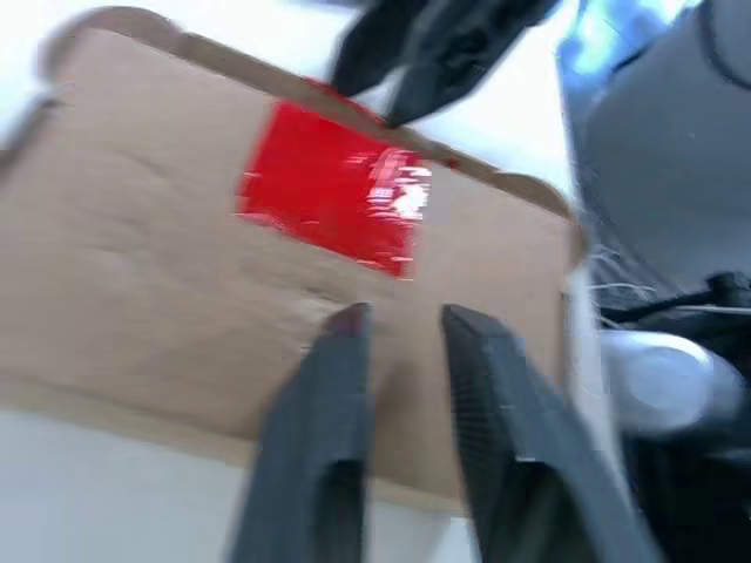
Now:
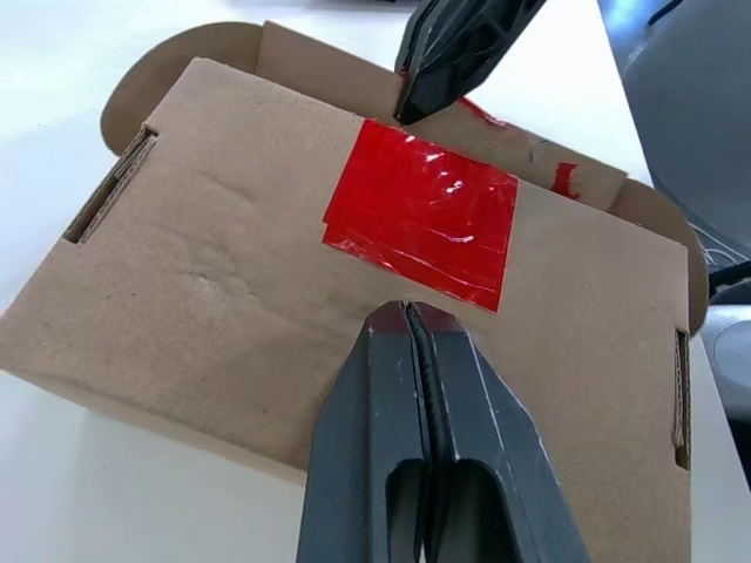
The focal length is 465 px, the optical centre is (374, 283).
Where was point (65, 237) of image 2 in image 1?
out of view
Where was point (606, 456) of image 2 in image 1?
hidden
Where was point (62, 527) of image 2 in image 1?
out of view
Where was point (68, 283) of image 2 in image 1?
out of view
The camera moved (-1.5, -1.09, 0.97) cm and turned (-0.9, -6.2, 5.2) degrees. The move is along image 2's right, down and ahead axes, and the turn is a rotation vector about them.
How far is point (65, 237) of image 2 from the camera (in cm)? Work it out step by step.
In image 1: out of view, so can't triangulate
Depth: about 9.7 cm
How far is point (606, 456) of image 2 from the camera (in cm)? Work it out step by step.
In image 1: hidden, so can't triangulate
Depth: about 10.1 cm
